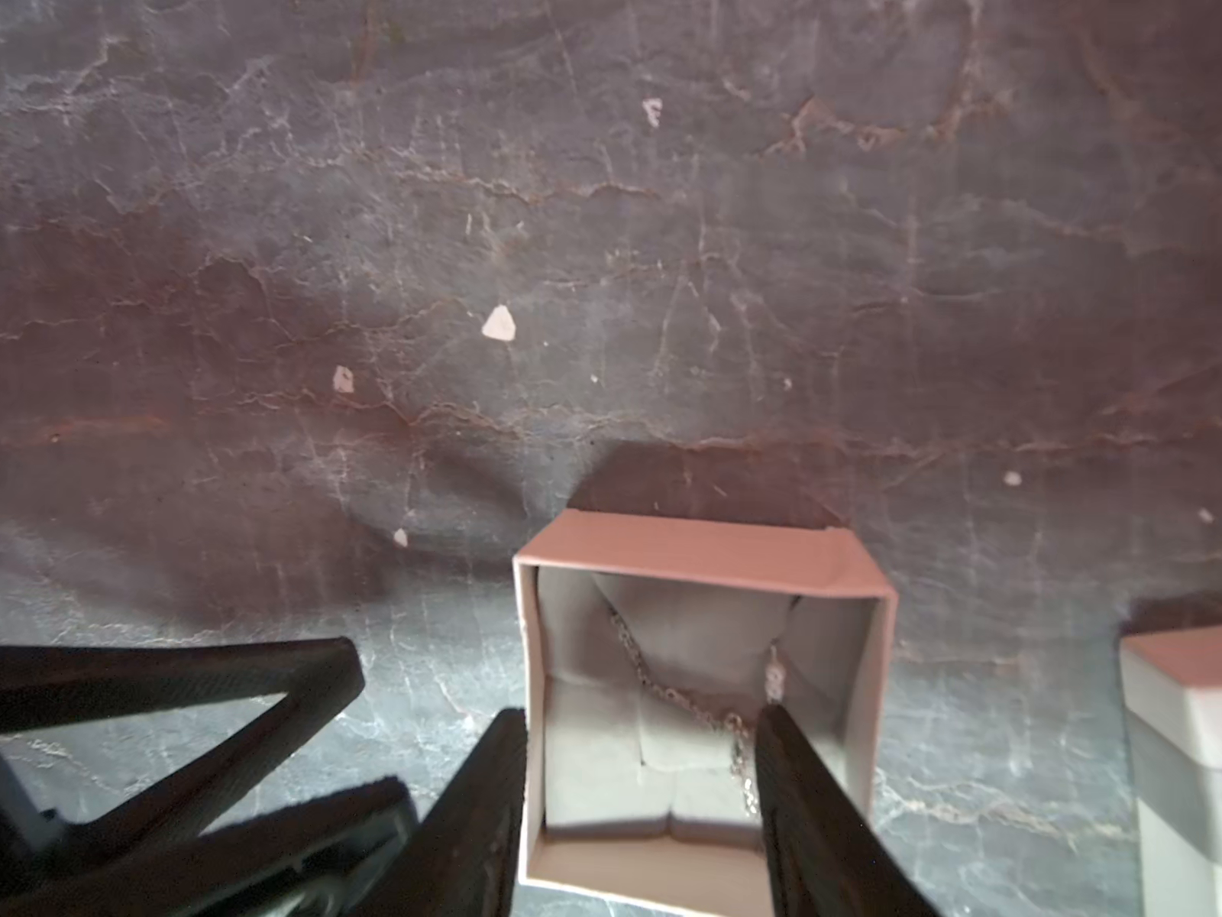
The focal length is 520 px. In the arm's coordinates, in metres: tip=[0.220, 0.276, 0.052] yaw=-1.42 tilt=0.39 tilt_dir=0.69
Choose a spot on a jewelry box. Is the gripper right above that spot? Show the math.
Jewelry box: pixel (702, 544)
Where the gripper would land: (653, 687)
Gap right in the picture ~ 0.008 m
Gap up in the picture ~ 0.028 m
Picture right, in the arm's axes = (cos(yaw), sin(yaw)) = (cos(-1.42), sin(-1.42)) = (0.150, -0.989)
Picture up, in the arm's axes = (-sin(yaw), cos(yaw)) = (0.989, 0.150)
Move = gap right * picture right + gap up * picture up = 0.008 * (0.150, -0.989) + 0.028 * (0.989, 0.150) = (0.029, -0.004) m
Target = tip + move = (0.220, 0.276) + (0.029, -0.004) = (0.249, 0.272) m
Distance to move = sqrt(0.029**2 + (-0.004)**2) = 0.029 m
Lined up (within 0.02 m)? 0.029 >= 0.02, so no
